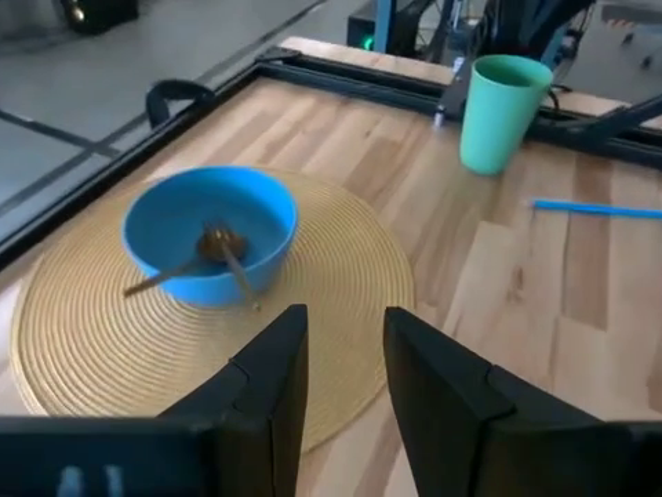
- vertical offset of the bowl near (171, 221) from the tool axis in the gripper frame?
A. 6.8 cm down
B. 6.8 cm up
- A
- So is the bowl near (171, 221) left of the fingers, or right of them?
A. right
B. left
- B
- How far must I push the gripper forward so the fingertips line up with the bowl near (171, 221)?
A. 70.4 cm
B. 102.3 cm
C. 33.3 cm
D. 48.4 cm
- C
